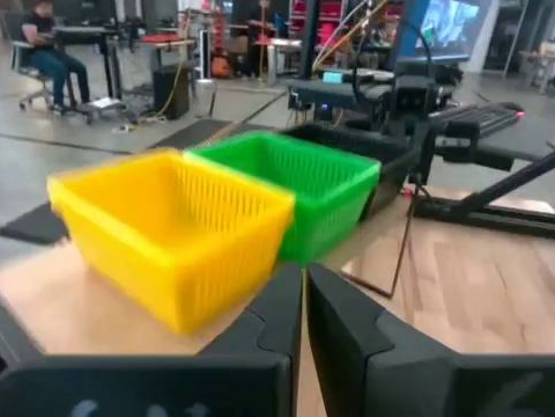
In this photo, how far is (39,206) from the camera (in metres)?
2.294

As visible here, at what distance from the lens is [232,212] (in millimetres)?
331

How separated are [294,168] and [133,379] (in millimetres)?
396

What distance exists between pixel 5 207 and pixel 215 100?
3.126 metres

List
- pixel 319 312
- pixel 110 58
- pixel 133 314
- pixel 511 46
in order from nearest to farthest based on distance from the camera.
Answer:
1. pixel 319 312
2. pixel 133 314
3. pixel 110 58
4. pixel 511 46

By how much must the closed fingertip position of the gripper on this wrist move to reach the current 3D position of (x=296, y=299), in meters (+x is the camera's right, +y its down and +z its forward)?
(-0.004, -0.001, -0.030)

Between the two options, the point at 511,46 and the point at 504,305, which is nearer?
the point at 504,305

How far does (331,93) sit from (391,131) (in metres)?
0.677

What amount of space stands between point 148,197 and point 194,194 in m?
0.043

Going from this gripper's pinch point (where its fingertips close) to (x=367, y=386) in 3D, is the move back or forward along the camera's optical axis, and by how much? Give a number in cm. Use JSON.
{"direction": "back", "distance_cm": 5.2}

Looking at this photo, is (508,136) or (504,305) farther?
(508,136)

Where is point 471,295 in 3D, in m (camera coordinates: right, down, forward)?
(0.275, 0.124, 0.533)

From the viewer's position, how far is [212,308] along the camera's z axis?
0.270m

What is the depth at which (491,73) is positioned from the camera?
5.689 m

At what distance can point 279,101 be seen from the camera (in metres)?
5.020

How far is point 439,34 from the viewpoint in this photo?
114.5cm

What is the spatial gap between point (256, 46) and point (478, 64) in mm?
3365

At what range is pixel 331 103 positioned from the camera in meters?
1.188

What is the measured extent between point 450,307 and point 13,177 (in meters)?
3.015

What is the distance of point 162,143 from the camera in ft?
11.181

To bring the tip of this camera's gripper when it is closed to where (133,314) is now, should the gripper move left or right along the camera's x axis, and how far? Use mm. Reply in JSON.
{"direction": "left", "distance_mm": 115}

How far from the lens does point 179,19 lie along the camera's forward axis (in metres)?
4.735

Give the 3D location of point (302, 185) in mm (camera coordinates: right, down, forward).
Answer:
(27, -25, 422)

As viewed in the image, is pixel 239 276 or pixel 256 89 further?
pixel 256 89

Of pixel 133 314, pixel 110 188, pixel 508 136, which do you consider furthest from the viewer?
pixel 508 136

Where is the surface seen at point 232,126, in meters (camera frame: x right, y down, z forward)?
(-0.474, -0.859, 3.951)

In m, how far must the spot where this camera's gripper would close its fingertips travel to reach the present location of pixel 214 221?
0.252
